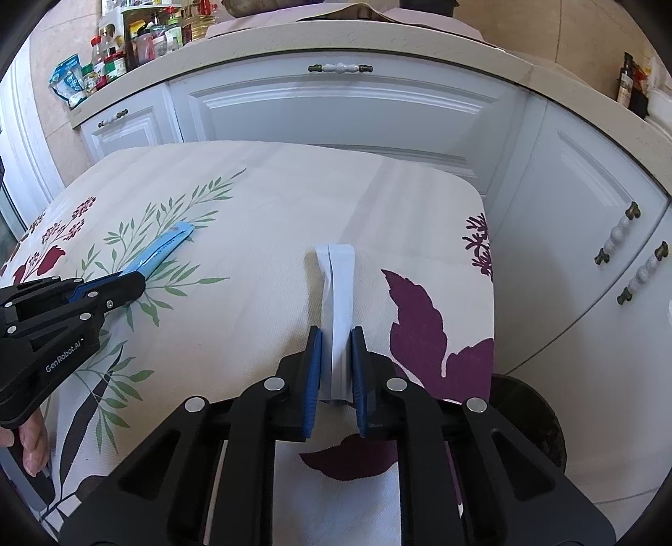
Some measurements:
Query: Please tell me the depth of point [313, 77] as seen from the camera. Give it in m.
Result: The depth is 0.397m.
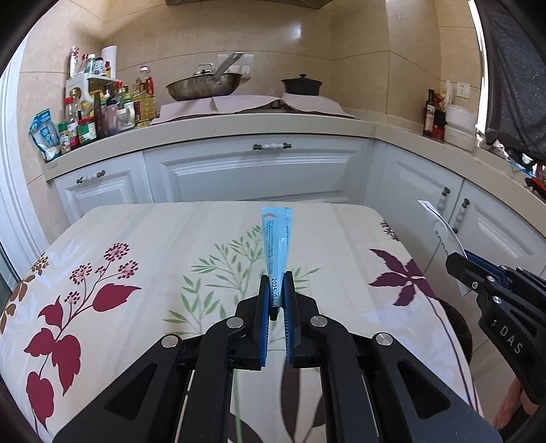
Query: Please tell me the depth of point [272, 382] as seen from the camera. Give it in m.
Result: The depth is 0.149m.
